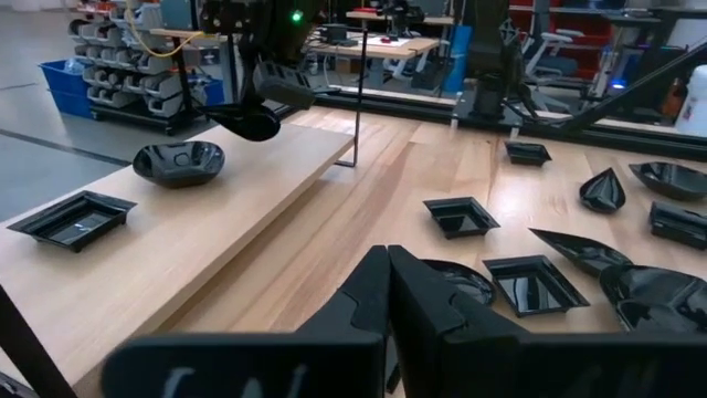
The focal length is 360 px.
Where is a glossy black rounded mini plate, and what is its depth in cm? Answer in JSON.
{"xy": [180, 165], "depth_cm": 37.4}
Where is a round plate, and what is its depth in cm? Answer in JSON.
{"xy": [457, 274], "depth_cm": 31.1}
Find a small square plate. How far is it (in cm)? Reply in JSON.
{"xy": [465, 220], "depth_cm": 39.1}
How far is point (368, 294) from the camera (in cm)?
7.3
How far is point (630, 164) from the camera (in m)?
0.556
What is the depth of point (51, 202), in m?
0.320
